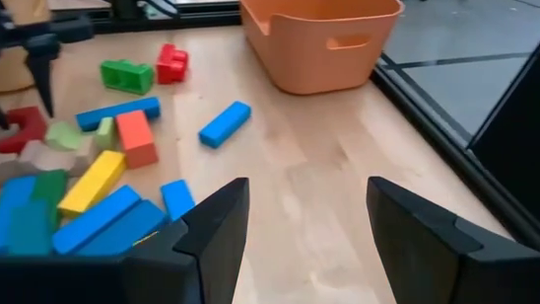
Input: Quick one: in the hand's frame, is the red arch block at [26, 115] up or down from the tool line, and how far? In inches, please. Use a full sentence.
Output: The gripper's vertical error to the red arch block at [26, 115], expressed in its own frame, is 1.8 in down.
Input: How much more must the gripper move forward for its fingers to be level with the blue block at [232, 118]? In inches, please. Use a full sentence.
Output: Counting only the direction the gripper points, the blue block at [232, 118] is ahead of the jaw tips by 10.8 in.
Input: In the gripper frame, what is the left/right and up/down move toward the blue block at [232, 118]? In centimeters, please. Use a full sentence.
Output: To line the gripper up with the blue block at [232, 118] in its own frame, it should move 6.7 cm left and 6.2 cm down.
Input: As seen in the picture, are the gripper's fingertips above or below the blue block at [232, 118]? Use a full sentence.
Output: In the picture, the gripper's fingertips are below the blue block at [232, 118].
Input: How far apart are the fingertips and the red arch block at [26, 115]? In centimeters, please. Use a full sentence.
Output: The distance from the fingertips to the red arch block at [26, 115] is 37.3 cm.
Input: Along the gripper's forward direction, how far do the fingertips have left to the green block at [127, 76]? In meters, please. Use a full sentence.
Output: Along where the gripper points, the separation between its tips and the green block at [127, 76] is 0.331 m.
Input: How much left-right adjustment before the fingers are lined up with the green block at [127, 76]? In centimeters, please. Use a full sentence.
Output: The lateral offset of the green block at [127, 76] from the gripper fingertips is 21.3 cm left.
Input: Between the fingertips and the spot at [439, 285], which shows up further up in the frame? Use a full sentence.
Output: The fingertips are further up in the frame.
